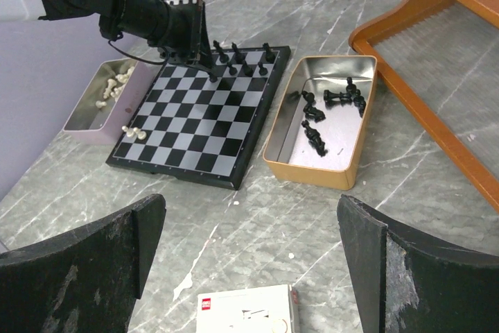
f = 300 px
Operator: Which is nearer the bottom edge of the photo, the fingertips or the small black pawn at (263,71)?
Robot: The fingertips are nearer the bottom of the photo than the small black pawn at (263,71).
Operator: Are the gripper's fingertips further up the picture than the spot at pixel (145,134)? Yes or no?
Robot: No.
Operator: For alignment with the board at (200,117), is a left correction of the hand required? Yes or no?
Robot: yes
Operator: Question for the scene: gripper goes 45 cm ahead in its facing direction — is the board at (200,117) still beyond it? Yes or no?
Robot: no
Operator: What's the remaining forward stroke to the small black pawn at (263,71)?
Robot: The approach depth from the fingertips to the small black pawn at (263,71) is about 0.381 m.
